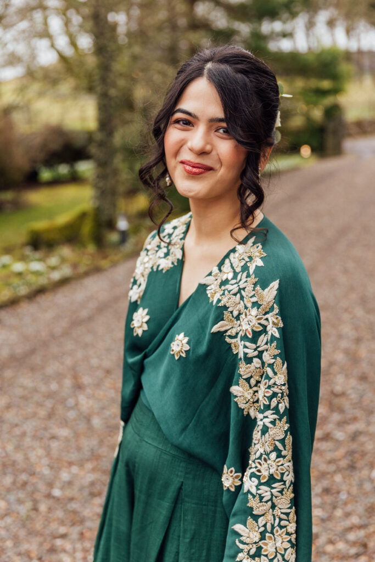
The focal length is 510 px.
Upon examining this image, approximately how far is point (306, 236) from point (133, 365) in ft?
28.7

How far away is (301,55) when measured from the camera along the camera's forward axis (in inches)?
653

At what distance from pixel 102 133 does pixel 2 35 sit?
242cm

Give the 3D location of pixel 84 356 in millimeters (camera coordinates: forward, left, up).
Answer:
(5809, 1171, -857)

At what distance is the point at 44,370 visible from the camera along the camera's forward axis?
18.1 feet

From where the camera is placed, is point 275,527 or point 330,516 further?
point 330,516

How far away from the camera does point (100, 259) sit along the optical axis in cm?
934

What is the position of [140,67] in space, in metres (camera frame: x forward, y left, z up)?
(11.09, 1.02, 4.62)

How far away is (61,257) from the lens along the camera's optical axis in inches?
372

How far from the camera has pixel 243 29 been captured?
14945mm

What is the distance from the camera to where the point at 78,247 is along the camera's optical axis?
996 cm

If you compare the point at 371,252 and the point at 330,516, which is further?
the point at 371,252

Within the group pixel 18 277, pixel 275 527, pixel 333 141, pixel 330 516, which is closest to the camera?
pixel 275 527

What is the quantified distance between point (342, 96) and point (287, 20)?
235 inches

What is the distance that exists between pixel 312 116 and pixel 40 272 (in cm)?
1521

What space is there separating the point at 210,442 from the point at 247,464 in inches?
4.9

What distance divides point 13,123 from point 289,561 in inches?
550

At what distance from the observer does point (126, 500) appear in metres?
1.81

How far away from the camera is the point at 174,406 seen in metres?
1.56

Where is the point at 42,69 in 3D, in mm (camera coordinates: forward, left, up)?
(10445, 2969, 4319)

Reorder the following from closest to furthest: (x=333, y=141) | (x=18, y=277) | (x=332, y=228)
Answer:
(x=18, y=277), (x=332, y=228), (x=333, y=141)

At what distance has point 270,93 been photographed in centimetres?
151

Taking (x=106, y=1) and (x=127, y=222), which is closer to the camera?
(x=106, y=1)
